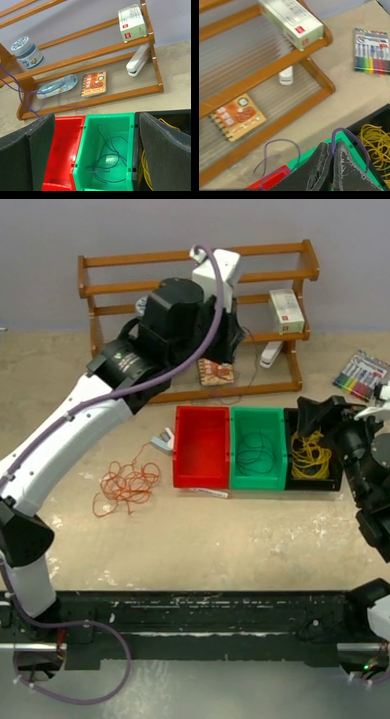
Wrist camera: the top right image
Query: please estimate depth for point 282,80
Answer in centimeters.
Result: Approximately 55.3cm.
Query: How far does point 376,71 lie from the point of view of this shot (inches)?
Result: Approximately 23.9in.
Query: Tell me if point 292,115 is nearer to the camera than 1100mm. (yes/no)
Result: Yes.
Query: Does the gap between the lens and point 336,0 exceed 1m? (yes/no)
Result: No.
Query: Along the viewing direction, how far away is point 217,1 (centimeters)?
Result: Approximately 31.1cm.
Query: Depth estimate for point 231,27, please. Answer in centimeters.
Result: Approximately 46.7cm.
